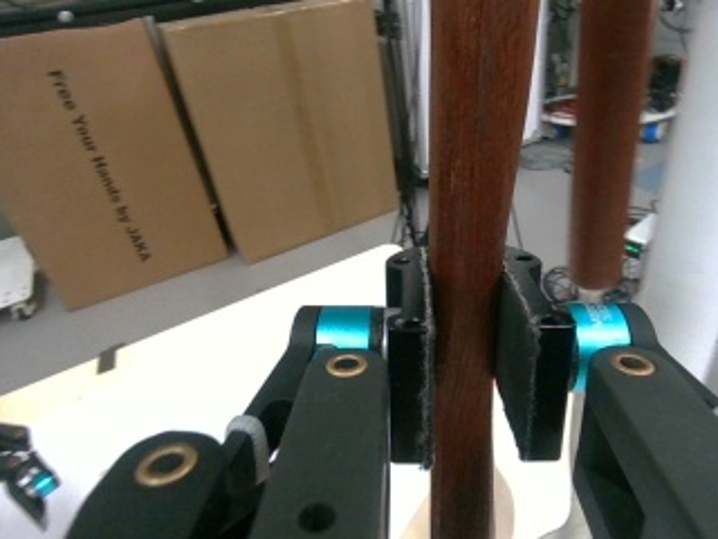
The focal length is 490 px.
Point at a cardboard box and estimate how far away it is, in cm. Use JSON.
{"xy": [52, 99], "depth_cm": 151.3}
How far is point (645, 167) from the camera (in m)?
2.378
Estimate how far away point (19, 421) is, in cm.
56.6
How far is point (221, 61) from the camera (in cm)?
163.2
